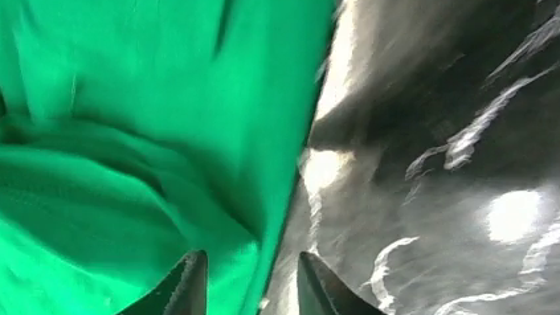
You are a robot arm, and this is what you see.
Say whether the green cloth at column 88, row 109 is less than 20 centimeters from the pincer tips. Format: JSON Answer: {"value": true}
